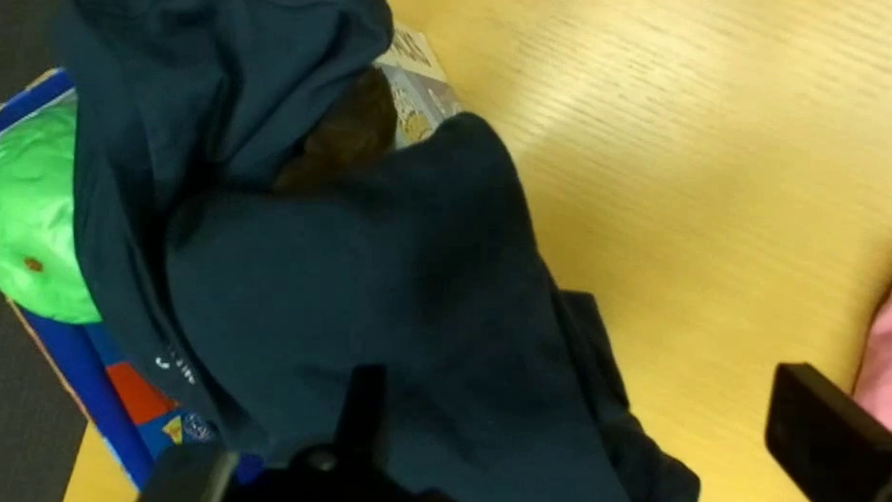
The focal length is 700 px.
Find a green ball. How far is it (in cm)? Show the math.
Location: (20, 202)
Endpoints: (17, 124), (38, 314)
Apparent size = sqrt((38 - 17)^2 + (314 - 124)^2) = 191 px
True size: about 6.7 cm
Depth = focal length * true size / apparent size = 700 * 6.7 / 191 = 24.6 cm
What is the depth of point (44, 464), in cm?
150.8
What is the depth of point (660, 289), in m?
0.445
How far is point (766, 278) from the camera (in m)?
0.432
